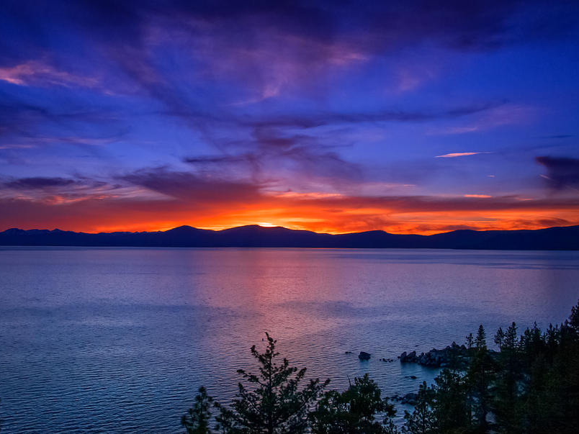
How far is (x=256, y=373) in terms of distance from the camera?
63.9 meters

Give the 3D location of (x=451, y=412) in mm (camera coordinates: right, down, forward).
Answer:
(15306, 18580, 37163)

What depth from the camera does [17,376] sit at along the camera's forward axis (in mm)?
60198

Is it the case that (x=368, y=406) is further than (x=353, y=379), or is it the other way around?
(x=353, y=379)

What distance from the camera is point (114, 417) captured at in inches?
1885

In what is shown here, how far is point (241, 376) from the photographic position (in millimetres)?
63030

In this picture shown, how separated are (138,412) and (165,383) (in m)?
9.63

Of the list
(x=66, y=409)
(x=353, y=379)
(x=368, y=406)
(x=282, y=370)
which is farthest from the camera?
(x=353, y=379)

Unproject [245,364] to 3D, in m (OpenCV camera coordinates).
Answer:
(-7.86, 26.30, 68.97)

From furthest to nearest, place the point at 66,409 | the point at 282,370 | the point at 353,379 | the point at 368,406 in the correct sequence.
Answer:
the point at 353,379
the point at 66,409
the point at 282,370
the point at 368,406

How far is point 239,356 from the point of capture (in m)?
73.4

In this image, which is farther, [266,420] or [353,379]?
[353,379]

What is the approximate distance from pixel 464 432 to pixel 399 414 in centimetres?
2160

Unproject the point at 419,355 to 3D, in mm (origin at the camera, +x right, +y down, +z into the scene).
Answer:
(24192, 26066, 73017)

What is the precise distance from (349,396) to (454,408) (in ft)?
61.0

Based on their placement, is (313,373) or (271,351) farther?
(313,373)

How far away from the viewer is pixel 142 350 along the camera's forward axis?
252 feet

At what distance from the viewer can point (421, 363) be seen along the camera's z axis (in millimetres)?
69381

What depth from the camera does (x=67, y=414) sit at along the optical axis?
48267mm

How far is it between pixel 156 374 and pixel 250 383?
15.7 meters

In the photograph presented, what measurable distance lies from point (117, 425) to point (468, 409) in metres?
41.1

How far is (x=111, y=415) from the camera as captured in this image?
158 feet

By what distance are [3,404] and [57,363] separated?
1768cm
